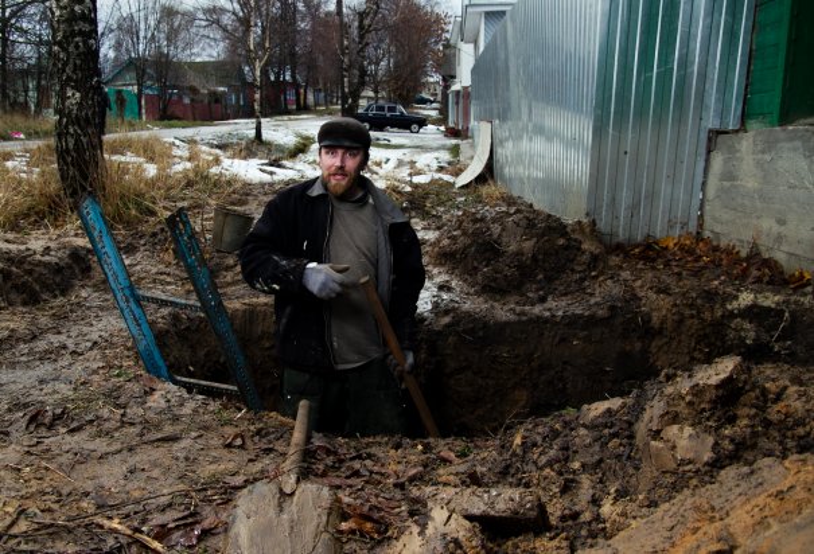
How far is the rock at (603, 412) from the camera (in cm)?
291.2
